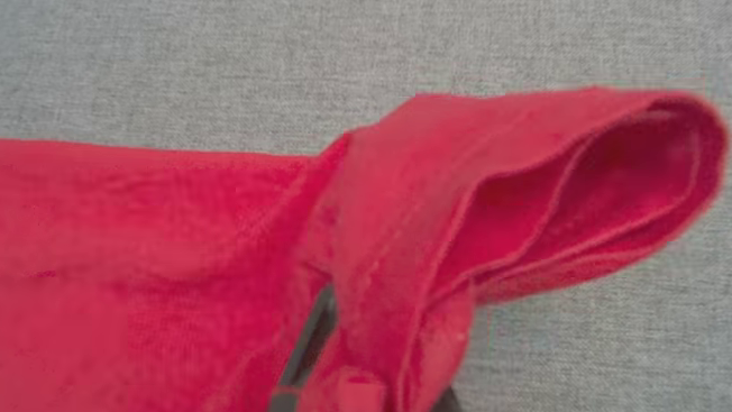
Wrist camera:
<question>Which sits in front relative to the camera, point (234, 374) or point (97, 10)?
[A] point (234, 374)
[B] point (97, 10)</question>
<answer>[A] point (234, 374)</answer>
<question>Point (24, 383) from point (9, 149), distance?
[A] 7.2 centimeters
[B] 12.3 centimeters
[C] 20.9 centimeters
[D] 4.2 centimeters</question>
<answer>[A] 7.2 centimeters</answer>
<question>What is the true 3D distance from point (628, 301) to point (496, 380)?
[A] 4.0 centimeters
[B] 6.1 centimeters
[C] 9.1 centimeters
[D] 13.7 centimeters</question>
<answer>[A] 4.0 centimeters</answer>
